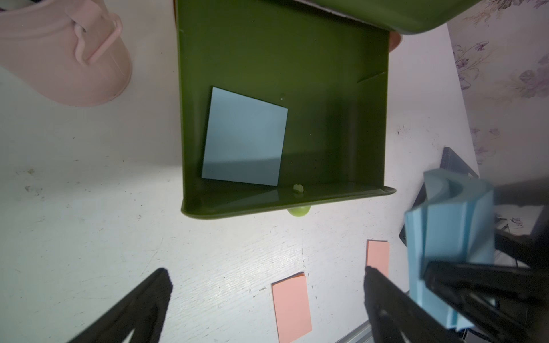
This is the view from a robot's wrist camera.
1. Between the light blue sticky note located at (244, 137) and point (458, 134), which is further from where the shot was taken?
Point (458, 134).
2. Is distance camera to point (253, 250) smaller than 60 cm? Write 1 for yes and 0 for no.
1
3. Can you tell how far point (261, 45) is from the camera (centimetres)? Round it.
~18 cm.
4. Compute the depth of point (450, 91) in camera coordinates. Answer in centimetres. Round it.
~47 cm.
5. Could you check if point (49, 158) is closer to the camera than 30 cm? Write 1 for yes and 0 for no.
1
